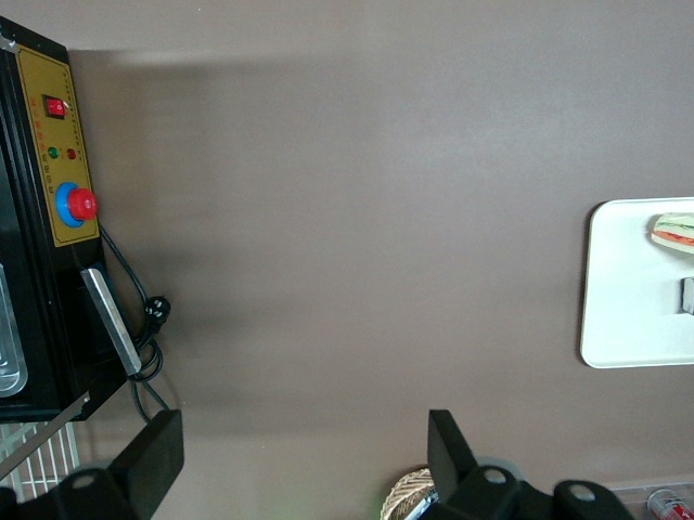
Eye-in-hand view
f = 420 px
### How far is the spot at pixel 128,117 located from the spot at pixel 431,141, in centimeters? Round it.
roughly 41 cm

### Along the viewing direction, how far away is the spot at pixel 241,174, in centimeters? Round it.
Approximately 58 cm.

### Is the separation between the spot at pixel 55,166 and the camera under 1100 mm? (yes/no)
yes

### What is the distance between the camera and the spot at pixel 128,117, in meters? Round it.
0.56 m from the camera.

